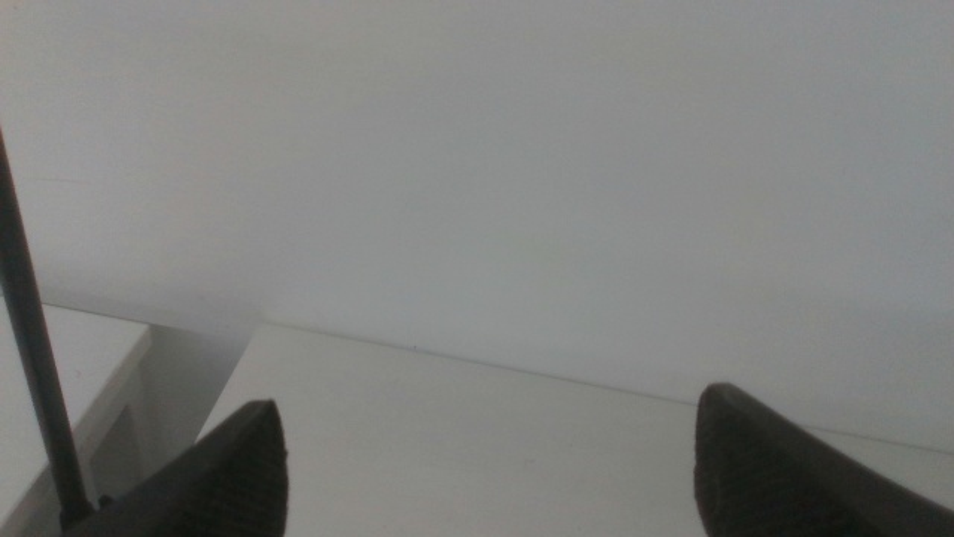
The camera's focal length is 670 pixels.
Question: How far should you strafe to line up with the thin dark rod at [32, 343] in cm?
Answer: Left by 25.3 centimeters.

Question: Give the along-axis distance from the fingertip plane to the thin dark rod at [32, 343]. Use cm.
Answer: 24.0 centimeters.

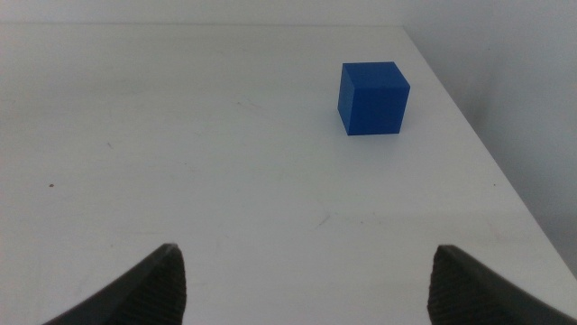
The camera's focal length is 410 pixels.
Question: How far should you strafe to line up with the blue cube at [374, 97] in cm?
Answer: Right by 6.9 centimeters.

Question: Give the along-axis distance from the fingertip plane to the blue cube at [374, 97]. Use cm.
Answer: 25.8 centimeters.

